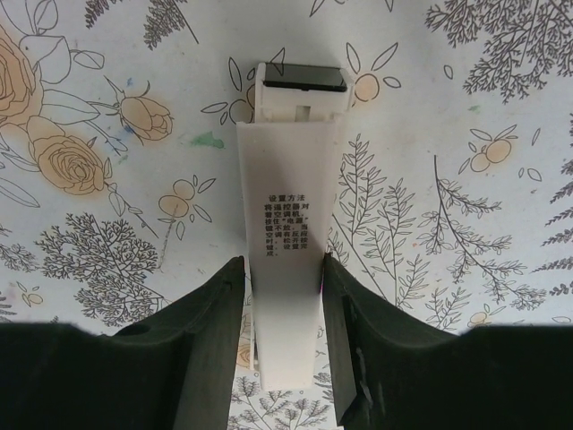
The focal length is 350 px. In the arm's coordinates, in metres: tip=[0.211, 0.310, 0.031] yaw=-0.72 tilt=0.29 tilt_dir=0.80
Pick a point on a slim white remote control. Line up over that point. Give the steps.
Slim white remote control: pixel (288, 233)
Going straight down, the gripper lands at: (283, 264)
Error right in the image ~ 0.002 m
Error up in the image ~ 0.024 m
Image right, in the arm's axes = (cos(yaw), sin(yaw)) = (cos(-0.72), sin(-0.72)) = (0.752, -0.659)
Image up, in the arm's axes = (-sin(yaw), cos(yaw)) = (0.659, 0.752)
Move = error right * image right + error up * image up = 0.002 * (0.752, -0.659) + 0.024 * (0.659, 0.752) = (0.017, 0.017) m
Goal = tip + move = (0.211, 0.310) + (0.017, 0.017) = (0.228, 0.327) m
Distance to move = sqrt(0.017**2 + 0.017**2) = 0.024 m
Lined up before the move (within 0.02 m)? 0.024 >= 0.02, so no
